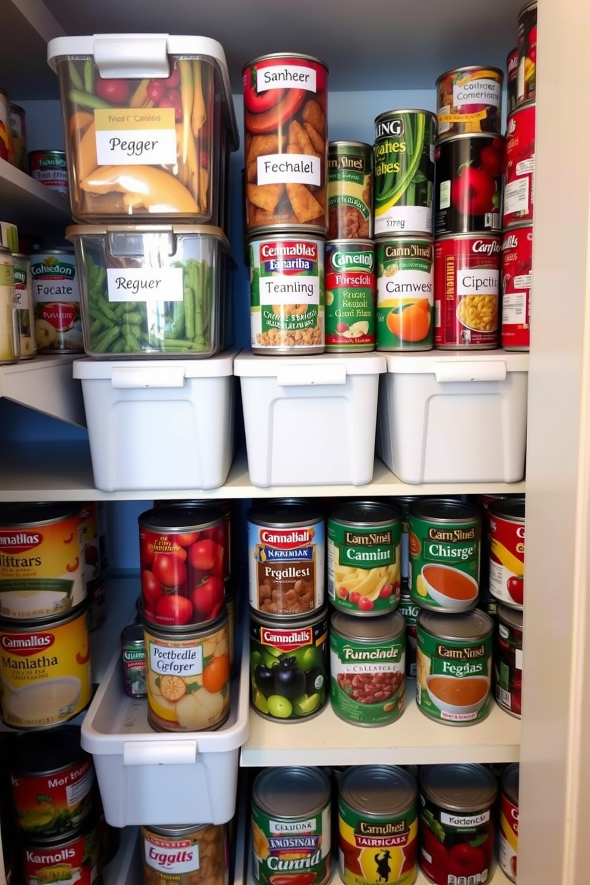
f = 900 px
pixel (5, 715) z distance from camera = 85.5 centimetres
the green label can at (404, 172) depth = 87.1 centimetres
the container lid at (144, 58) z distance from camera = 77.4 centimetres
lens-to-white plastic storage bin at (165, 756) distance = 82.7 centimetres
the plastic food container at (143, 124) depth estimate = 79.1 centimetres
estimated depth of pixel (275, 14) = 86.3 centimetres
